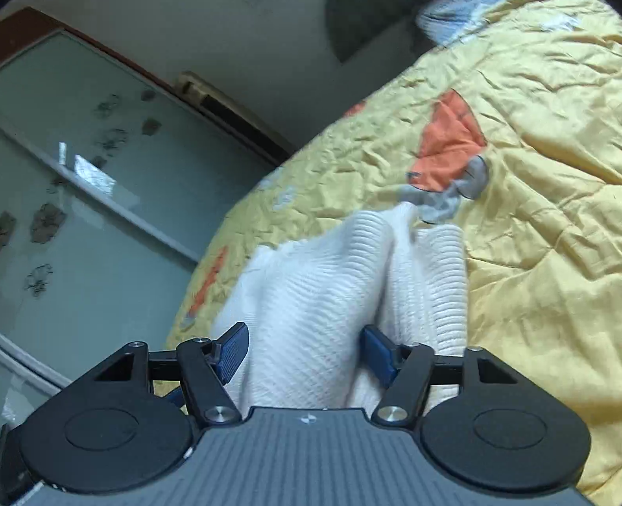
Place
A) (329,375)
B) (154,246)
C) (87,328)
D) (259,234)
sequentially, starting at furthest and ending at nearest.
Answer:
(154,246), (87,328), (259,234), (329,375)

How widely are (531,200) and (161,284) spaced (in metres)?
1.187

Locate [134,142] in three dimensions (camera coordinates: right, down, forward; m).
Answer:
(-0.819, -0.522, 1.120)

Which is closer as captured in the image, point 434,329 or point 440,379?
point 440,379

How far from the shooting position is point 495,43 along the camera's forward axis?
272 mm

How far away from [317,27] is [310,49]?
11.3 cm

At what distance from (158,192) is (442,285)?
1.266 meters

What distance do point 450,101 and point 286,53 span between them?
1.130 meters

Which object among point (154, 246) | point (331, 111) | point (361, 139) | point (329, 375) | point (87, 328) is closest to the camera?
point (329, 375)

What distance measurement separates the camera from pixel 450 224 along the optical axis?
0.617ft

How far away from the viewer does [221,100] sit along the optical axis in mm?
1181

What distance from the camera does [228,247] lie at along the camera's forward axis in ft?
2.205

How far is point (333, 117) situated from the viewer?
1325mm

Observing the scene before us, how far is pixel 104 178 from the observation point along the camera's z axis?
0.979m

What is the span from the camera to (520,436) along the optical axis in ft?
0.131

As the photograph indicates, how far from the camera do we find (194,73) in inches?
44.17

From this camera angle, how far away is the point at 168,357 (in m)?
0.084

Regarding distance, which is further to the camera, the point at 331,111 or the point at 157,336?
the point at 331,111

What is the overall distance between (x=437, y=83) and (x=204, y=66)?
1333 millimetres

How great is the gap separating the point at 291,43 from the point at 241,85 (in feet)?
1.111

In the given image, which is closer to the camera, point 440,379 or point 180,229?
point 440,379

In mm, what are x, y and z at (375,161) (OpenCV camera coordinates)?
(83, -117, 354)

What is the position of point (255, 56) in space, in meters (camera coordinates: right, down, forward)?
(-0.257, -0.931, 1.141)
